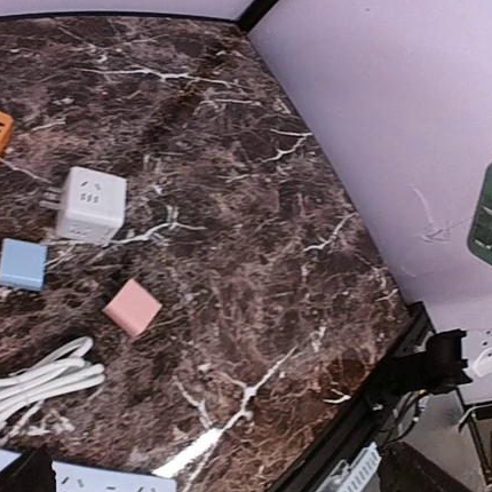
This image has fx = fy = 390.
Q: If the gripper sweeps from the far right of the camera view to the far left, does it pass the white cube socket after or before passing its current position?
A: after
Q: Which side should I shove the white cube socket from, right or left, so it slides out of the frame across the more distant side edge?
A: left
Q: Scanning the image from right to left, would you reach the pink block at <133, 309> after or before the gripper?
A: after
